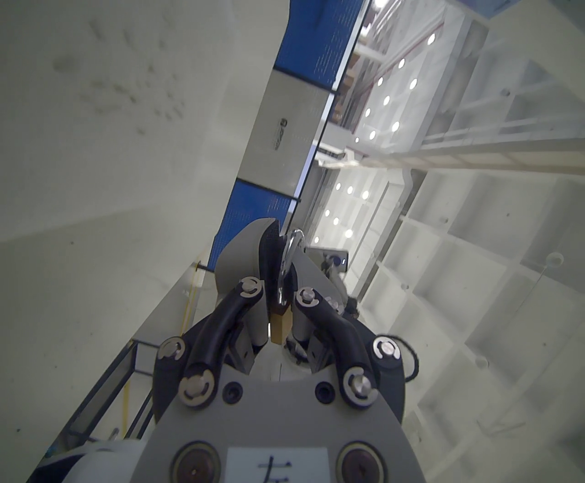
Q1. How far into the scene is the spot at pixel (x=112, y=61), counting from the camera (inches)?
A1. 4.0 in.

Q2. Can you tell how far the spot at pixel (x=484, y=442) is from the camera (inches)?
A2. 114.8 in.

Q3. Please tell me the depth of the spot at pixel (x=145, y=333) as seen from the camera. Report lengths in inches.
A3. 82.6 in.

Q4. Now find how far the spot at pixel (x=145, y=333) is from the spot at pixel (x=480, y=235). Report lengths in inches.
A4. 214.7 in.

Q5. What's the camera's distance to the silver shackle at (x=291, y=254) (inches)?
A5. 4.7 in.

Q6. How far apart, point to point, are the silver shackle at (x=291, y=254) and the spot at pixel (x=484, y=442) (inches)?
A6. 203.4 in.

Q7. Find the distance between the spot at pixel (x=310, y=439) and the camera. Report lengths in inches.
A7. 2.1 in.

